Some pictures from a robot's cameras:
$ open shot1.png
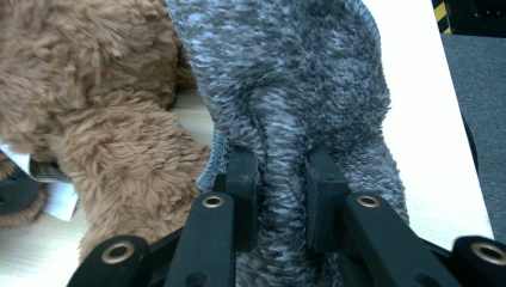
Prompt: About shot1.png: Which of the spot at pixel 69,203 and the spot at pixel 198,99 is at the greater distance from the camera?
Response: spot at pixel 198,99

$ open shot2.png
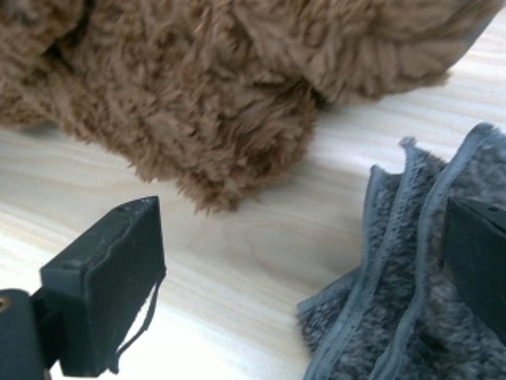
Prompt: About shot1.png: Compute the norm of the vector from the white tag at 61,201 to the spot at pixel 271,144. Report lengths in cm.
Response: 16.0

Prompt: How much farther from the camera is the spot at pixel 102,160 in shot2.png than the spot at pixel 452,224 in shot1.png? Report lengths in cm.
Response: 8.0

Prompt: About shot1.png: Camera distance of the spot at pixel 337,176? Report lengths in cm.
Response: 7.7

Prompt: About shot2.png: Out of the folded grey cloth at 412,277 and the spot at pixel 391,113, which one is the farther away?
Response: spot at pixel 391,113

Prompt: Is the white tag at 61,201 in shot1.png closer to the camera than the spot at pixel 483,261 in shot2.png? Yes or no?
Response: no

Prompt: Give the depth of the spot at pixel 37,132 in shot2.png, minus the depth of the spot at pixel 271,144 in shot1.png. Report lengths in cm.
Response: 16.6

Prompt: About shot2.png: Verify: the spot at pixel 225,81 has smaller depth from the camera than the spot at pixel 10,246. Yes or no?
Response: yes

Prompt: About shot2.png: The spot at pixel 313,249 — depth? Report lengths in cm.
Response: 18.3

